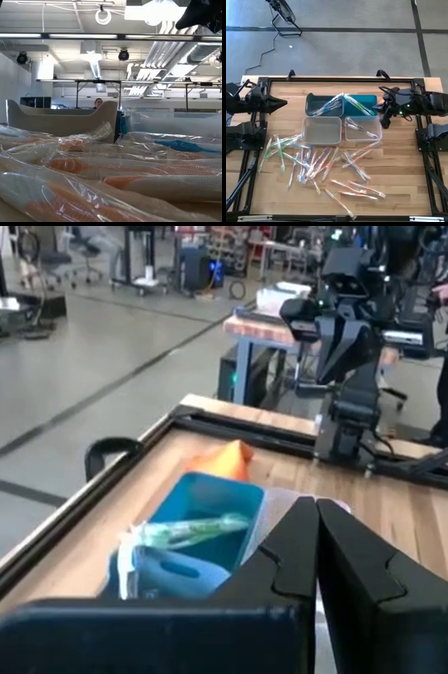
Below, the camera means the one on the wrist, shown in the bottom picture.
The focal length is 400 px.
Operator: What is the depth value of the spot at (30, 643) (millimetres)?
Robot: Roughly 38 mm.
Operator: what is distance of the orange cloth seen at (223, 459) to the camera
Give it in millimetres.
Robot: Roughly 675 mm.
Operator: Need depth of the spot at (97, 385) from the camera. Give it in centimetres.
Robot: 315.9 cm, roughly.
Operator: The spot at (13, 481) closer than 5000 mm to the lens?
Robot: Yes
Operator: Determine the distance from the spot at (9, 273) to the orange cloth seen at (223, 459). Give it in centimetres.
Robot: 506.7 cm or so.
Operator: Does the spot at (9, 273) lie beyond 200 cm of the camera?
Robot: Yes
